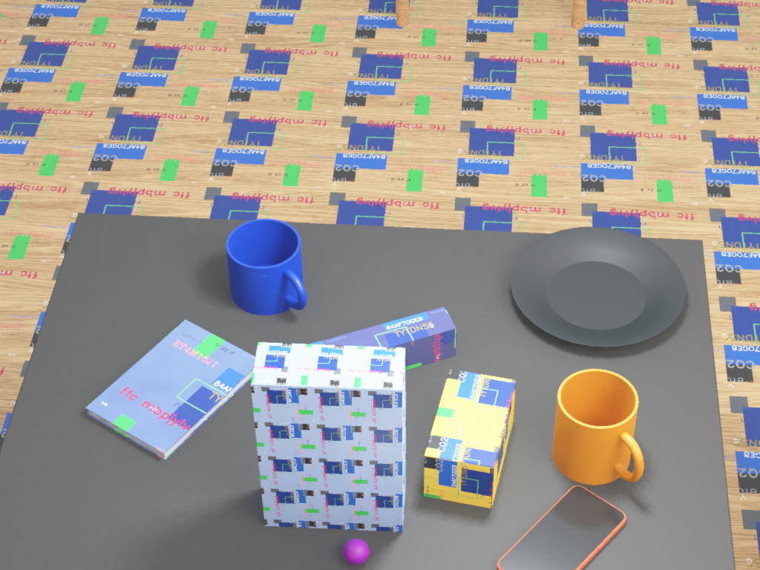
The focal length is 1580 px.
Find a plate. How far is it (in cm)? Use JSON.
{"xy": [597, 286], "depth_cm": 192.4}
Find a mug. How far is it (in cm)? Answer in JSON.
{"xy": [266, 281], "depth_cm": 186.3}
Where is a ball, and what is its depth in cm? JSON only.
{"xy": [355, 551], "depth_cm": 161.7}
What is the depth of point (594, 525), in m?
1.66
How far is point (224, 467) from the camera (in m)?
1.73
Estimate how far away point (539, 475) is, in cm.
171.8
